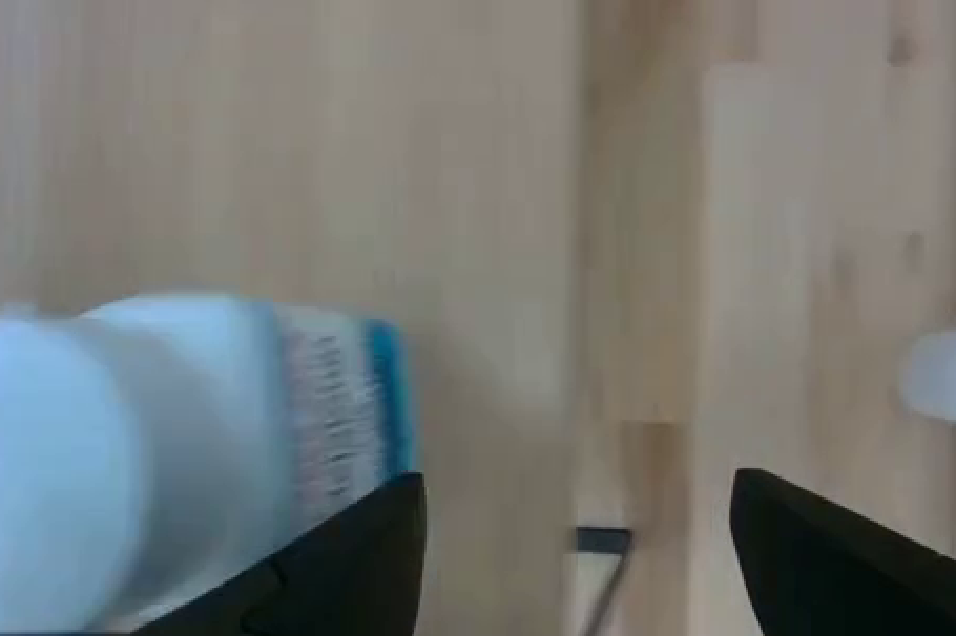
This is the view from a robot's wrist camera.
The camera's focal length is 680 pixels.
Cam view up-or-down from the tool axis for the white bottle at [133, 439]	Up
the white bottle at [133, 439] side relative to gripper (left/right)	Left
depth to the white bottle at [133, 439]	7.9 centimeters
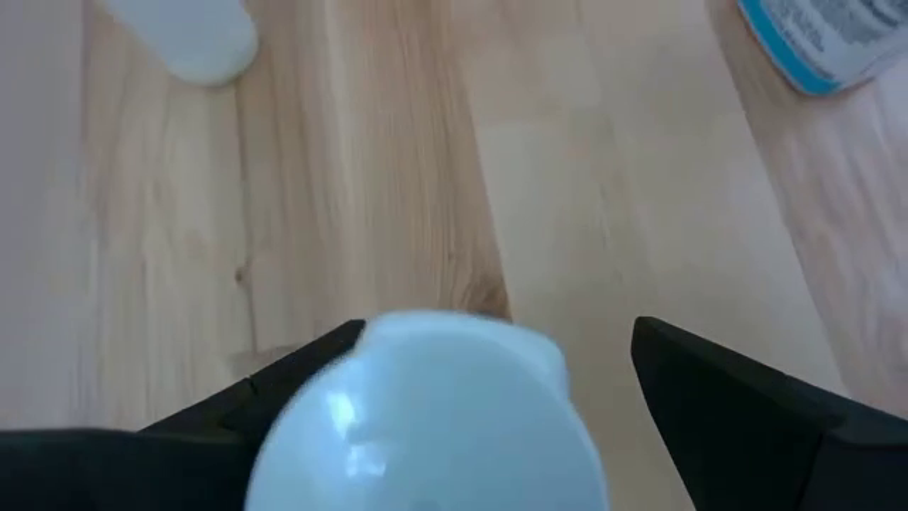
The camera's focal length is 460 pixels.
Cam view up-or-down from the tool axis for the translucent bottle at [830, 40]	Up
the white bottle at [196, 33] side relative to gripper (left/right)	Left
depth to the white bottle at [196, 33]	13.1 centimeters
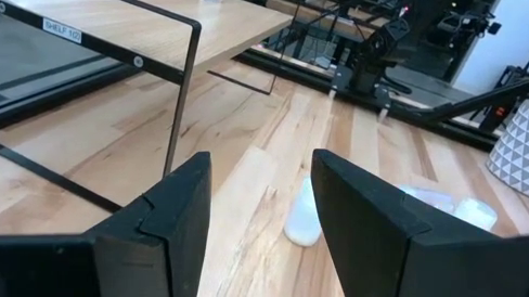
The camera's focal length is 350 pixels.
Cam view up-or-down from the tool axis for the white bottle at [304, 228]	Down
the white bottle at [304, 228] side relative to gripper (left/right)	Right
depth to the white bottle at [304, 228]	32.1 centimeters
